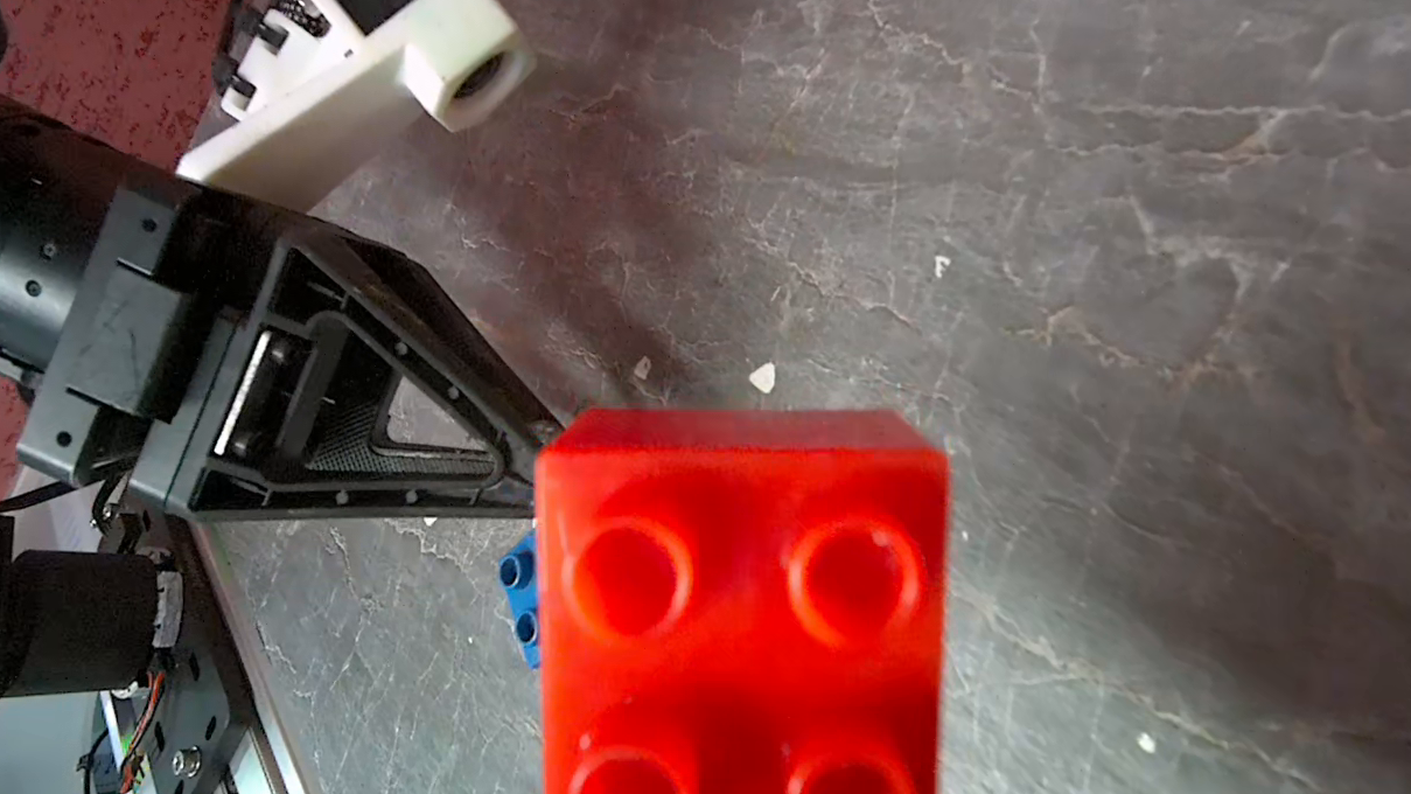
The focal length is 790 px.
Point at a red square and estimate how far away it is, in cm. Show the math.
Location: (738, 534)
Opposite edges: (542, 641), (941, 641)
Span in pixels = 941 − 542 = 399 px
True span ≈ 3.1 cm
Depth = focal length × true span / span in pixels = 790 × 3.1 / 399 = 6.1 cm
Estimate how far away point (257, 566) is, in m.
0.384
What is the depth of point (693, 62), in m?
0.281
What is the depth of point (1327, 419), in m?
0.158
